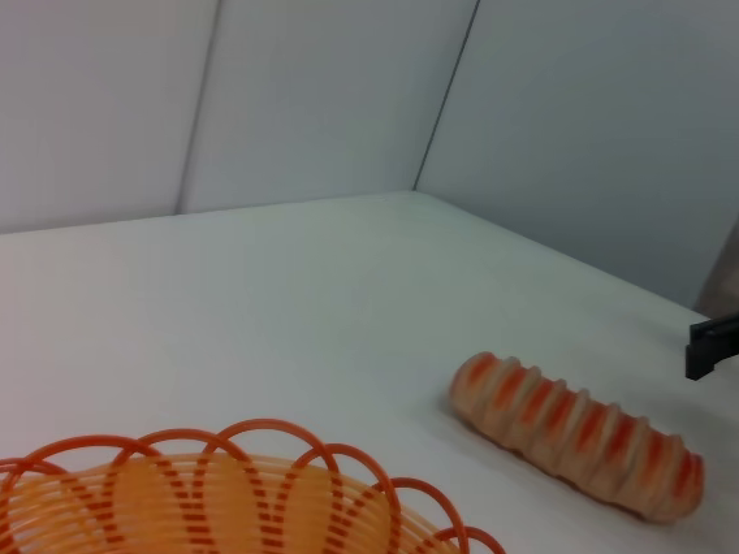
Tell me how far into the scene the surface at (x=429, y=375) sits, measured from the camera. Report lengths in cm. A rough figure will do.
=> approx. 48 cm
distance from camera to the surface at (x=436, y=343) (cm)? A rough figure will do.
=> approx. 53 cm
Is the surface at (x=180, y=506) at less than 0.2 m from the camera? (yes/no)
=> no
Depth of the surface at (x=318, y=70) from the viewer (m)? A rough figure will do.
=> approx. 0.68 m
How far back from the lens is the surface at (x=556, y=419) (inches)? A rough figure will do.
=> approx. 16 in
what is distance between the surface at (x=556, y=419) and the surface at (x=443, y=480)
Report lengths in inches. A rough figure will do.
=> approx. 3 in
